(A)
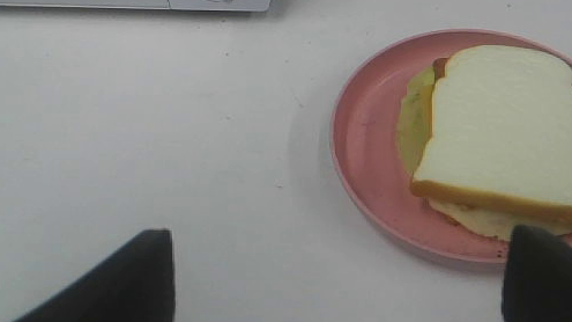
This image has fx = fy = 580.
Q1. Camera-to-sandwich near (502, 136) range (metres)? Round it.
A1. ~0.38m

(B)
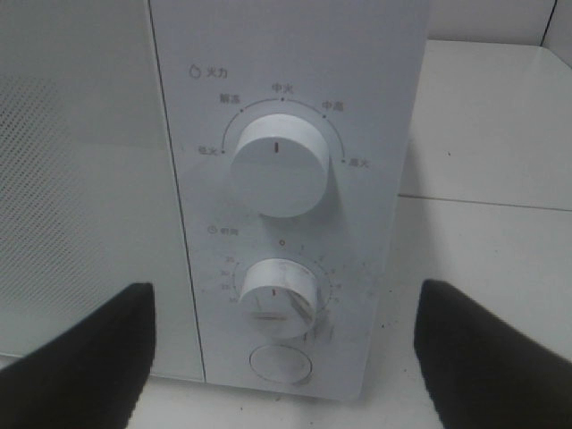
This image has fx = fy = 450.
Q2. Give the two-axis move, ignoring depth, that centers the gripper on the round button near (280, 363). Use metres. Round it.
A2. Left by 0.00m, down by 0.11m

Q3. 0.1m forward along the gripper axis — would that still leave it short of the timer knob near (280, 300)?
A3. No

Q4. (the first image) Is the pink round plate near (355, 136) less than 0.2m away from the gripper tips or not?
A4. No

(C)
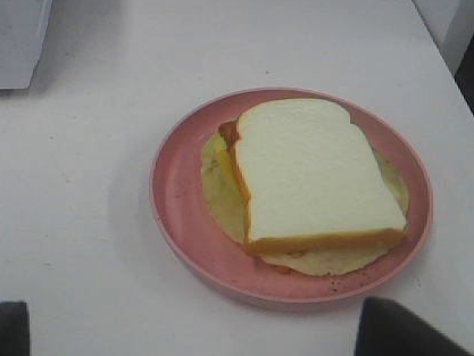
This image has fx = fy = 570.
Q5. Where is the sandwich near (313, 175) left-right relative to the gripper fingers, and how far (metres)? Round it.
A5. Right by 0.09m

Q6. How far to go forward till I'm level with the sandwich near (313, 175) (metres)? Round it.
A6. ~0.28m

